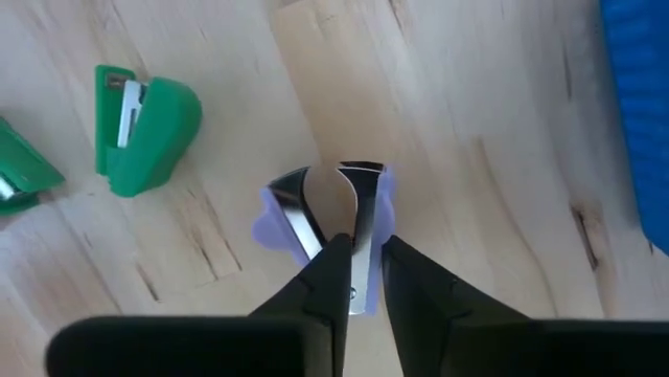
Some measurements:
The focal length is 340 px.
(1) If the robot's other arm moved the green stapler seen at <145, 128> into line with this gripper, toward which side of the image would it move it?
Solution: right
(2) quick one: does the green stapler seen at <145, 128> move right or left to get to the staple remover seen at <364, 215>?
Solution: right
(3) Which vertical direction in the image is the staple remover seen at <364, 215> from the green stapler seen at <145, 128>? Answer up or down.
Solution: down
